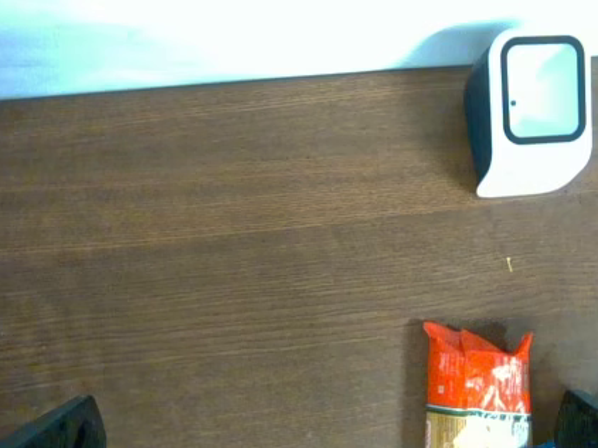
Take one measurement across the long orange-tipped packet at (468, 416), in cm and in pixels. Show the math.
True size ≈ 7.9 cm
Opposite edges: (427, 416), (529, 416)
Apparent size = 529 - 427 = 102 px
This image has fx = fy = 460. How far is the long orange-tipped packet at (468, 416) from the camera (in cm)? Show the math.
Distance from the camera = focal length × true size / apparent size = 460 × 7.9 / 102 = 35.6 cm
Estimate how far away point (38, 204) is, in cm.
39.4
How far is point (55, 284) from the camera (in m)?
0.381
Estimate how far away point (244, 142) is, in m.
0.425
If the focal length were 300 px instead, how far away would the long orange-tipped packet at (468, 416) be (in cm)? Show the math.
Distance from the camera = focal length × true size / apparent size = 300 × 7.9 / 102 = 23.2 cm
